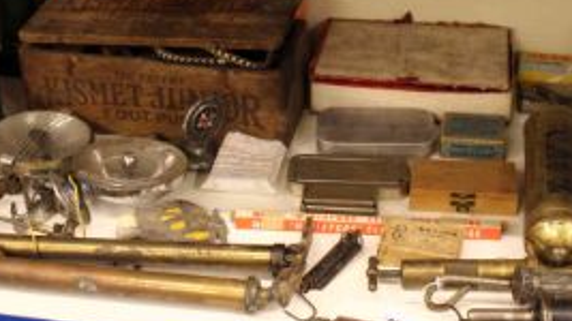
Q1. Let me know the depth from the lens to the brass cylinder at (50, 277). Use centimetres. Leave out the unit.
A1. 191.8

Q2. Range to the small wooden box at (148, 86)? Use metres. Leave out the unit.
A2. 2.107

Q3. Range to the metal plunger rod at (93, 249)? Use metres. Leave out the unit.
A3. 1.935

